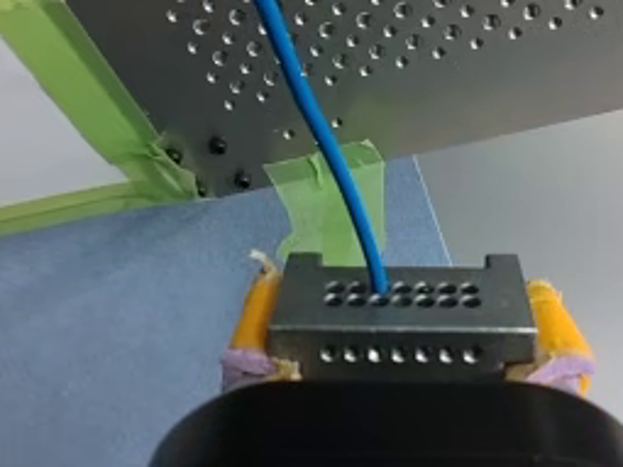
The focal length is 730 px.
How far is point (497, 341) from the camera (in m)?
0.110
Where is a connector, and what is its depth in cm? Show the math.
Location: (399, 321)
Endpoints: (274, 315), (533, 318)
Apparent span = √((533 − 274)² + (318 − 315)²) = 259 px
True span ≈ 4.0 cm
Distance from the camera = focal length × true span ÷ apparent span = 730 × 4.0 ÷ 259 = 11.3 cm
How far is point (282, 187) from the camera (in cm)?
45.8
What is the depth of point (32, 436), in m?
0.641
